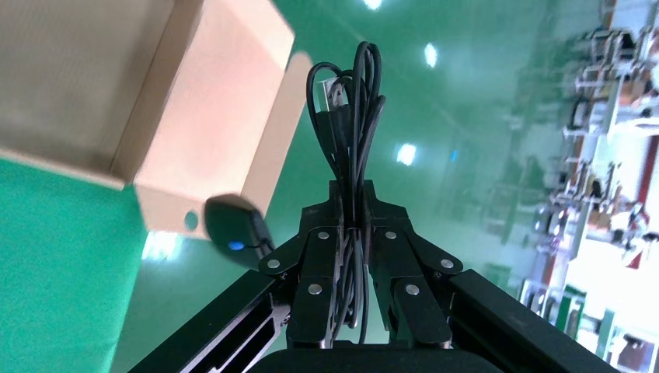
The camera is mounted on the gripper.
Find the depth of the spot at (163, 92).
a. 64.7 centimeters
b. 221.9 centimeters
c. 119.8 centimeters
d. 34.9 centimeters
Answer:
d
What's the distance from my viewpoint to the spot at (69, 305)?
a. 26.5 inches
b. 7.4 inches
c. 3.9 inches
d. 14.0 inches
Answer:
d
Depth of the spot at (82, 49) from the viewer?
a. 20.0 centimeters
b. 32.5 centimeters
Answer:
b
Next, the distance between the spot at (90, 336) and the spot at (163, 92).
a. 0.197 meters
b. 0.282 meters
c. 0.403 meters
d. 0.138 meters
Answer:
b
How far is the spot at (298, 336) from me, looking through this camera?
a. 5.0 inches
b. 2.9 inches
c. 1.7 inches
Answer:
b
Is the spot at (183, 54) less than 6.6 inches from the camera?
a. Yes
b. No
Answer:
b
